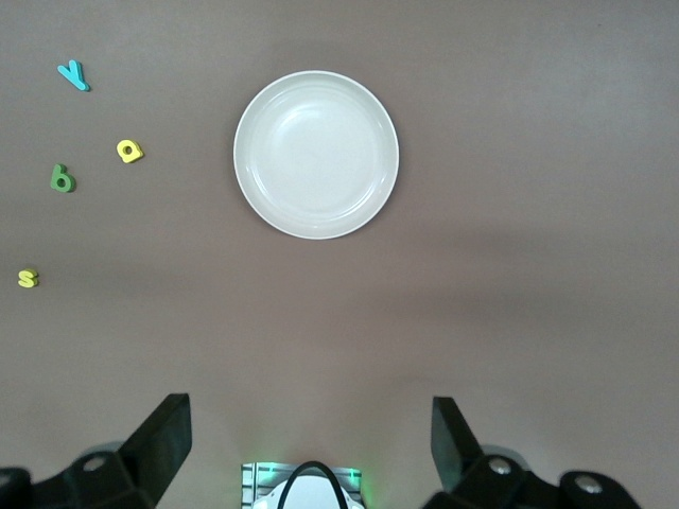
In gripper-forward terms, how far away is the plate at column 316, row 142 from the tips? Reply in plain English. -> Ignoring sideways offset, the plate at column 316, row 142 is ahead of the fingertips along the tool axis by 14.3 in.
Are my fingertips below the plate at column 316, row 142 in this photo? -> Yes.
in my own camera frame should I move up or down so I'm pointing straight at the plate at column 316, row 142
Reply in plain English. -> To face the plate at column 316, row 142 head-on, the arm should shift in its camera frame up.
